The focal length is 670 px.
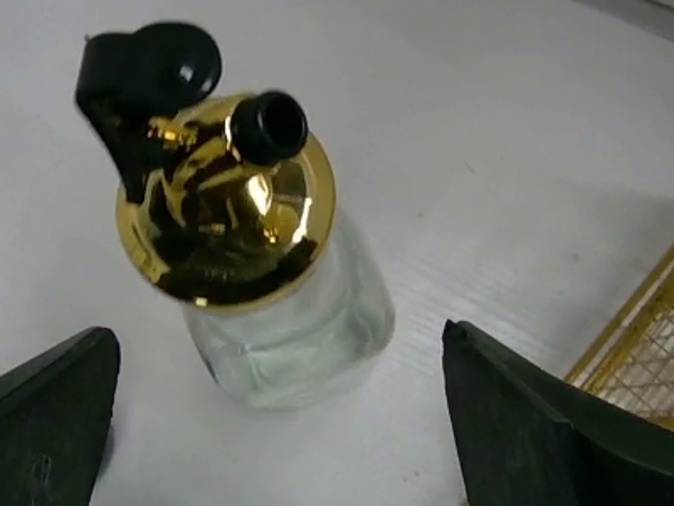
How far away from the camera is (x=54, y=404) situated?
0.111 m

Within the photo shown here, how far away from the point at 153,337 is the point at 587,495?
0.313 metres

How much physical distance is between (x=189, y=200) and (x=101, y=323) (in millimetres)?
299

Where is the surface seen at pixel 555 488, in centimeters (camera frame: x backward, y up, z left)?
(-8.6, -3.0, -2.8)

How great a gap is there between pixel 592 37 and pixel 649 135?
0.068 m

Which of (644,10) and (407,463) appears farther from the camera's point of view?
(644,10)

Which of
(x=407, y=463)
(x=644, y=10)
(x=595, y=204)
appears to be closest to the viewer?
(x=407, y=463)

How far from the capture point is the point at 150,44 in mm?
64

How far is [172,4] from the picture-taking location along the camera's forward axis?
41.1 centimetres

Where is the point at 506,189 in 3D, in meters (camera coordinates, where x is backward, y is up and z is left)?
(-0.377, 0.036, -0.094)

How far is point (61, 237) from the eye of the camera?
37.6 cm

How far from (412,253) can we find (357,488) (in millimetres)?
128

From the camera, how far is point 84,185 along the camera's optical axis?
15.08 inches

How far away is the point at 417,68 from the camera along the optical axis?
396 mm

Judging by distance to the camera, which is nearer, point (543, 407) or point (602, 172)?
point (543, 407)

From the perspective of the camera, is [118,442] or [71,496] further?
[118,442]

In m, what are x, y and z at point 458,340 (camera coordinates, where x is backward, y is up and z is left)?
(-0.140, -0.018, -0.025)

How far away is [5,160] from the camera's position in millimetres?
388

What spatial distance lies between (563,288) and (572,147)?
0.082 metres

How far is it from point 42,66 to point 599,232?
344mm

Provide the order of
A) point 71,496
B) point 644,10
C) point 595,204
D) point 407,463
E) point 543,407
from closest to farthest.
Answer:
point 543,407 < point 71,496 < point 407,463 < point 595,204 < point 644,10

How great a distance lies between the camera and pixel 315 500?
33.9cm

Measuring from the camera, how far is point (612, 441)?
8.2cm
